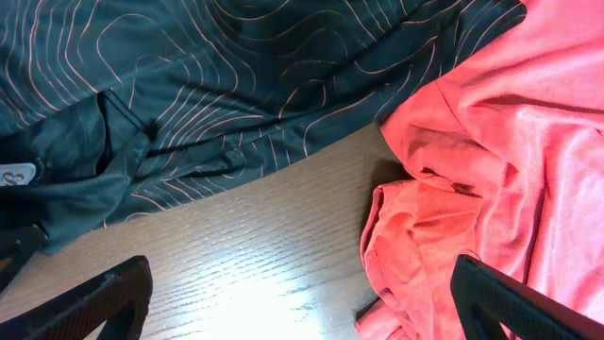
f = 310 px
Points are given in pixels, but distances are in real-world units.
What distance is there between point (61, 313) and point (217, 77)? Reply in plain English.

Approximately 22.7 cm.

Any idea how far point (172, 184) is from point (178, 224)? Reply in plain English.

About 3.5 cm.

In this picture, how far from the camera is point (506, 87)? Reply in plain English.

Looks like 26.9 cm.

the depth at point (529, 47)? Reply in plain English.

That's 27.0 cm.

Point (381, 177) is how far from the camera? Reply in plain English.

27.0 cm from the camera.

